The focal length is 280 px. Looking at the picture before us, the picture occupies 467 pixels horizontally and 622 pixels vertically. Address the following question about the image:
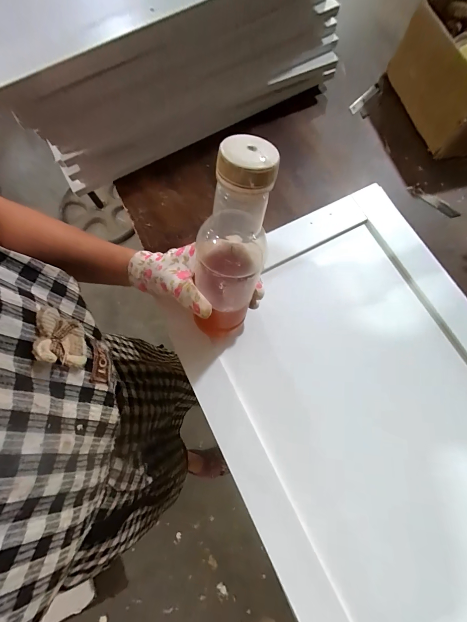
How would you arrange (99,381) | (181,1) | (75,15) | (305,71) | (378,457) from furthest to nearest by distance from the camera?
(75,15) → (305,71) → (181,1) → (378,457) → (99,381)

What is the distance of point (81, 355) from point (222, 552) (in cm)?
112.9

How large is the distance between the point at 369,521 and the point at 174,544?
1.02 meters

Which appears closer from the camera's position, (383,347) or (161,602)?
(383,347)

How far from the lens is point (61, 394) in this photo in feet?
0.68

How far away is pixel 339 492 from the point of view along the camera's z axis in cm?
33.4

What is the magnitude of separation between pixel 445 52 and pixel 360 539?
2.400ft

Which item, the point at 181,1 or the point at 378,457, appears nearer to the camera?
the point at 378,457

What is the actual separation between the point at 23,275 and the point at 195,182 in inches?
14.87

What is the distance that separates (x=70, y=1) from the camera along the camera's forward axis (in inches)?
22.37

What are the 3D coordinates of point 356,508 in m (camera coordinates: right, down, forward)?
(0.144, 0.231, 0.323)

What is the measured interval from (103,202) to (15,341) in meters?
1.38

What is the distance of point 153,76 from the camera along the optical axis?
1.908ft

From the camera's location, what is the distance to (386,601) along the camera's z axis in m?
0.28

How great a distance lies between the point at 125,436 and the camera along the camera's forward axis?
1.196 feet

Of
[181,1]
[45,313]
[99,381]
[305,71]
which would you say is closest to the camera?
[45,313]

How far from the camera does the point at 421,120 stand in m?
0.63

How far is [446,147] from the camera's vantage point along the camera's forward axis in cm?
48.4

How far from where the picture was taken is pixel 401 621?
271 millimetres

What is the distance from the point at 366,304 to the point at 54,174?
1829mm

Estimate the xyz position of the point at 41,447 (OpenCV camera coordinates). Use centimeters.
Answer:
(-12.5, 8.9, 18.1)

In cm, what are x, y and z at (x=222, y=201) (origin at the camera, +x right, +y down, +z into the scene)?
(-0.8, -7.8, 19.7)

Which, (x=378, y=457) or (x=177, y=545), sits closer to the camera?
(x=378, y=457)
